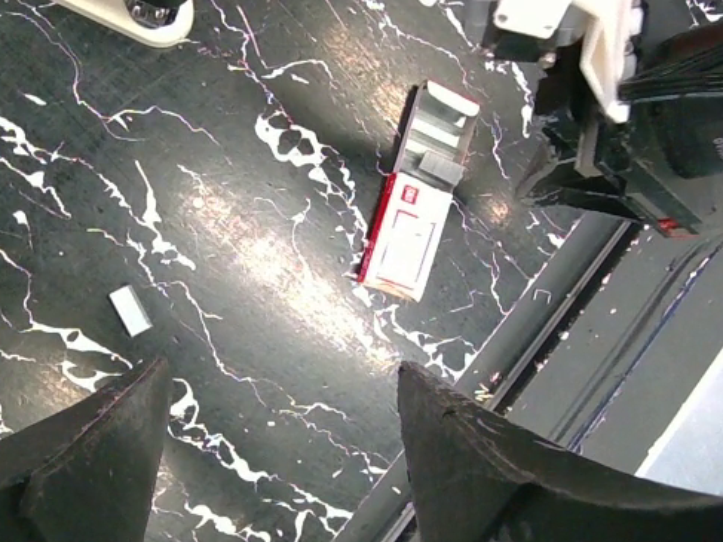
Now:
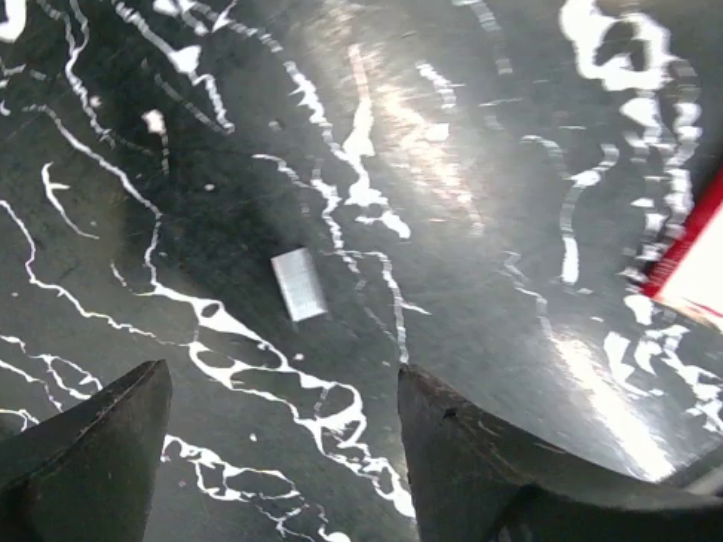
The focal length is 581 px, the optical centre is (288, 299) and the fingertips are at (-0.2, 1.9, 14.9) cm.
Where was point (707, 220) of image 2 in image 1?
[377, 231]
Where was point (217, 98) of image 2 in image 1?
[58, 199]
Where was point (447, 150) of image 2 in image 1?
[206, 212]
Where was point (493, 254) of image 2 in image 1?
[255, 273]
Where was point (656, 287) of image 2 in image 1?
[363, 276]
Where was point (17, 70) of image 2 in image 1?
out of view
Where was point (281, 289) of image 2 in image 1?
[119, 315]
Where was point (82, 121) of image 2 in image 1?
out of view
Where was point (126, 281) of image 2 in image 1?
[12, 323]
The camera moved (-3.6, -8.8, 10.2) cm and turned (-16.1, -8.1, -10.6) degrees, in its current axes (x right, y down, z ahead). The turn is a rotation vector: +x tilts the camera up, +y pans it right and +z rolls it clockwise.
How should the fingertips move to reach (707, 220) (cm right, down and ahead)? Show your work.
Match in image 1: (377, 231)
Lens distortion: small
Corrected for the turn = (377, 231) rotated by (16.1, 8.1, 10.6) degrees = (502, 78)
Parallax in x = 502 - 707 = -205 px
Pixels from centre = 502 - 288 = 214 px
Depth = (focal length · move right - pixels from centre · move ahead) / parallax = (581 · (-3.6) - 214 · 10.2) / (-205) = (-2091.6 - 2182.8) / (-205) = -4274.4 / (-205) = 20.9 cm
Right of the camera ≈ 15.3 cm
Down from the camera ≈ -2.9 cm
From the fingertips = (right, down, depth) - fingertips = (15.3, -2.9, 20.9) - (-0.2, 1.9, 14.9) = (15.5, -4.8, 6.0) cm
Between the fingers? no
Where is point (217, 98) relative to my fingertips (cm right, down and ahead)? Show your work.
Match in image 1: (58, 199)
Lens distortion: small
Corrected for the turn = (58, 199) rotated by (16.1, 8.1, 10.6) degrees = (169, -10)
Parallax in y = -10 - 98 = -108 px
Pixels from centre = -10 - 299 = -309 px
Depth = (focal length · move down - pixels from centre · move ahead) / parallax = (581 · (-8.8) - (-309) · 10.2) / (-108) = (-5112.8 - (-3151.8)) / (-108) = -1961 / (-108) = 18.2 cm
Right of the camera = (x - centre x) · depth / focal length = (217 - 288) · 18.2 / 581 = -2.2 cm
Down from the camera = (y - centre y) · depth / focal length = (98 - 299) · 18.2 / 581 = -6.3 cm
From the fingertips = (right, down, depth) - fingertips = (-2.2, -6.3, 18.2) - (-0.2, 1.9, 14.9) = (-2.0, -8.2, 3.3) cm
Between the fingers? no
